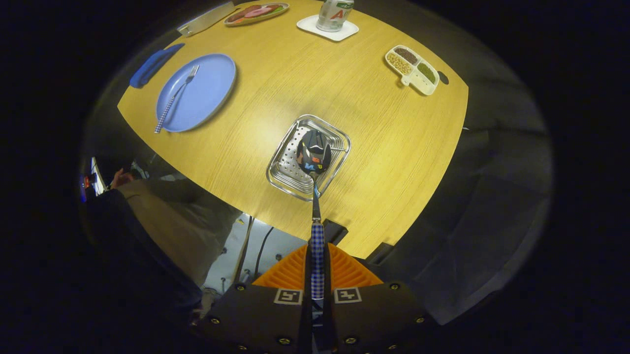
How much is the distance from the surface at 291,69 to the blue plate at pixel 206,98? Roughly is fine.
around 7 inches

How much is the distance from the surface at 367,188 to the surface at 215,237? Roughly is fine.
around 16 inches

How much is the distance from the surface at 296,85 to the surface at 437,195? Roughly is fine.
around 18 inches

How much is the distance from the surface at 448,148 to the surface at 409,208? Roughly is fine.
around 8 inches

